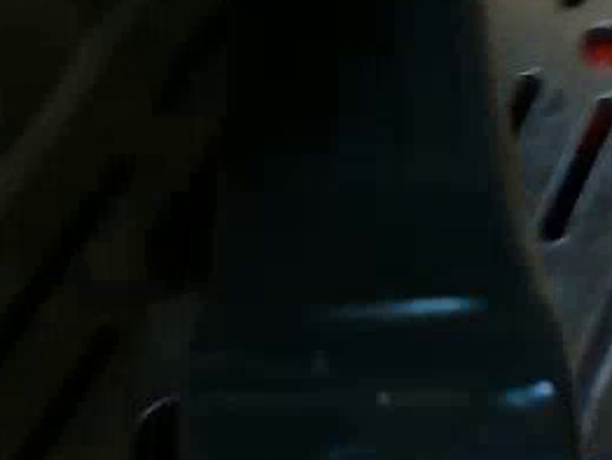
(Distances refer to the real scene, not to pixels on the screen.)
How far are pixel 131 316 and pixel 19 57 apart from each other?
0.053 metres

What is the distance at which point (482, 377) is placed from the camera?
0.094 meters

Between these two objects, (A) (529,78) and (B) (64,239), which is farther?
(A) (529,78)

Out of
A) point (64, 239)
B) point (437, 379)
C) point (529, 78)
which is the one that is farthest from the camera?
point (529, 78)

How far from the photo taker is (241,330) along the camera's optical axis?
0.096 metres

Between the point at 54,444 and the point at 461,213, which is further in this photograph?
the point at 54,444

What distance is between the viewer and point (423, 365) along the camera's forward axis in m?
0.094

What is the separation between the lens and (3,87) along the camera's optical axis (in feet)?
0.856

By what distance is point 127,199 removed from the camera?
0.867ft

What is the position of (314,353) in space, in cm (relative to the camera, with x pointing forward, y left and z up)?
(9.4, -0.1, -0.8)

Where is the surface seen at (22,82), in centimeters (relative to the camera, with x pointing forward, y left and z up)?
(26.7, 5.2, 2.7)

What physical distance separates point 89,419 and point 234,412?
149mm

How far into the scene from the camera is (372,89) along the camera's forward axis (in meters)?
0.111

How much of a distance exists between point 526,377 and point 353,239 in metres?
0.016

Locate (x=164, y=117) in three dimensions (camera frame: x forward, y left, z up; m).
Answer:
(0.276, 0.027, 0.021)

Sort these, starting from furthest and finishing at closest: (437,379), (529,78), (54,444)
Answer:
1. (529,78)
2. (54,444)
3. (437,379)

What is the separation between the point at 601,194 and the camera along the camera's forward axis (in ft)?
0.865

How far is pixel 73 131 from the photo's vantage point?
27.4 cm

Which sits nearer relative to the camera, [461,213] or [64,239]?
[461,213]

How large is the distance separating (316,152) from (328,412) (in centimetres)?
2.3

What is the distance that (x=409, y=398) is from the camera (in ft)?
0.303
